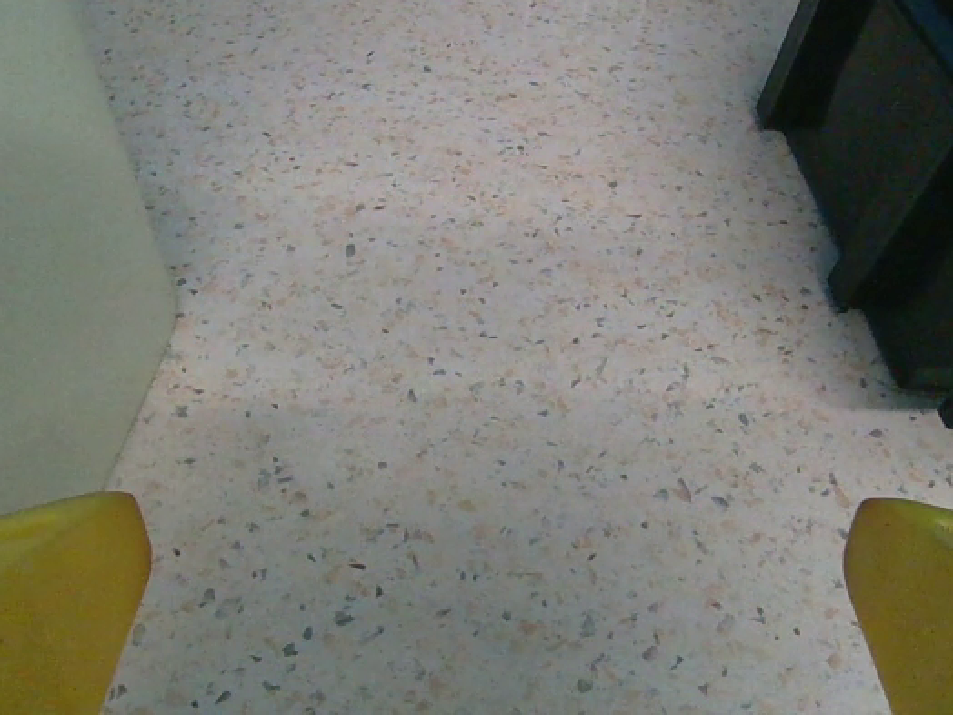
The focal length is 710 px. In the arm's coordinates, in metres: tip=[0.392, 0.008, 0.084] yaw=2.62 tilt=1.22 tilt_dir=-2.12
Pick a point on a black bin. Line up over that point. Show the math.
Black bin: at (921, 190)
Going straight down, the gripper lands at: (468, 681)
Error right in the image ≈ 0.110 m
Error up in the image ≈ 0.101 m
Image right, in the arm's axes = (cos(yaw), sin(yaw)) = (cos(2.62), sin(2.62)) = (-0.867, 0.498)
Image up, in the arm's axes = (-sin(yaw), cos(yaw)) = (-0.498, -0.867)
Move = error right × image right + error up × image up = 0.110 × (-0.867, 0.498) + 0.101 × (-0.498, -0.867) = (-0.146, -0.033) m
Target = tip + move = (0.392, 0.008) + (-0.146, -0.033) = (0.246, -0.025) m
Distance to move = √((-0.146)² + (-0.033)²) = 0.150 m
Already lined up (within 0.02 m)? 0.150 ≥ 0.02, so no
